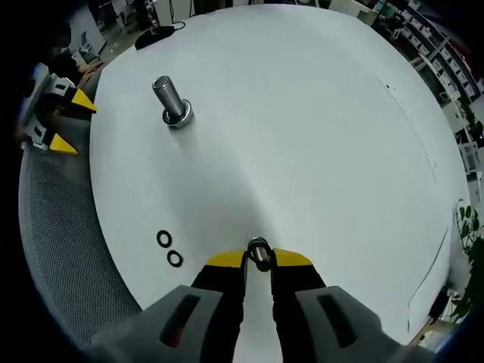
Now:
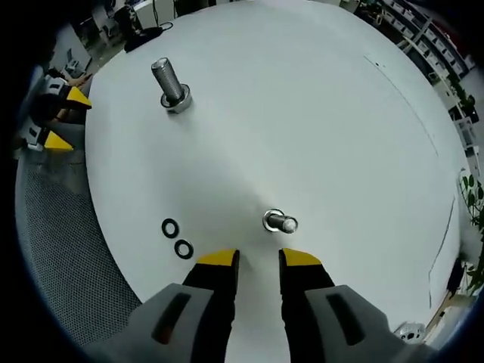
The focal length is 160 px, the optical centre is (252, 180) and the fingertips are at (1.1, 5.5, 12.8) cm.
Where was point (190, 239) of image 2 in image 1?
[182, 249]
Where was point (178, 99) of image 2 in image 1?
[179, 116]
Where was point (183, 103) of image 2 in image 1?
[184, 121]
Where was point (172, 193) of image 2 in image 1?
[169, 207]
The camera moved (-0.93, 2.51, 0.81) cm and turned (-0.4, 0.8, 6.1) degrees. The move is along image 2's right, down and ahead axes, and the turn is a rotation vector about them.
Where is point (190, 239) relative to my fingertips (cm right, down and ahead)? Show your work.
Match in image 1: (182, 249)
Lens distortion: too large to triangulate
Estimated depth: about 13.3 cm
Right of the camera: about -5.7 cm
Down from the camera: about 5.5 cm
Offset = (right, down, depth) - fingertips = (-5.7, 5.5, 13.3) - (1.1, 5.5, 12.8) = (-6.8, 0.0, 0.5) cm
Between the fingers? no
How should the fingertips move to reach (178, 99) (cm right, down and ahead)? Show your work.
Match in image 1: (179, 116)
Lens distortion: too large to triangulate
Estimated depth: about 14.4 cm
Right of the camera: about -8.1 cm
Down from the camera: about -8.8 cm
Offset = (right, down, depth) - fingertips = (-8.1, -8.8, 14.4) - (1.1, 5.5, 12.8) = (-9.2, -14.3, 1.6) cm
Between the fingers? no
